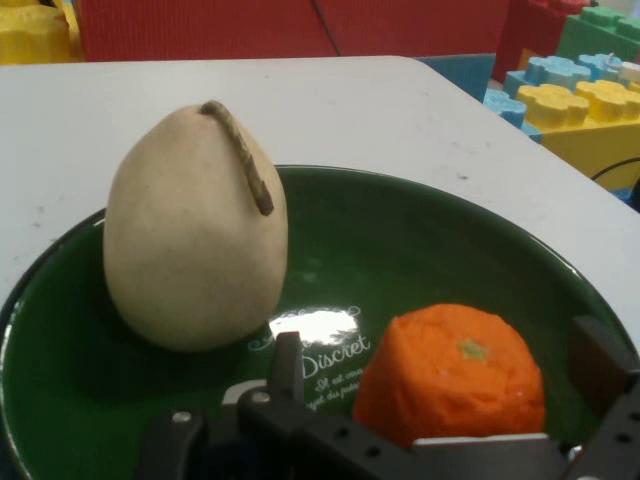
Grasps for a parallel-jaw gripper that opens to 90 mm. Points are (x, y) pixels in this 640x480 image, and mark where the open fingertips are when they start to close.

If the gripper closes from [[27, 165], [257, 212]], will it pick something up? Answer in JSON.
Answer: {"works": false, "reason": "slips"}

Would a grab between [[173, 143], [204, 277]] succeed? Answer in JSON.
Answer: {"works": true}

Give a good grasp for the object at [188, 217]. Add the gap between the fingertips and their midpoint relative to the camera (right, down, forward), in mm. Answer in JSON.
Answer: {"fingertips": [[97, 159], [316, 212]], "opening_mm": 85, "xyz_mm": [-42, -20, 218]}

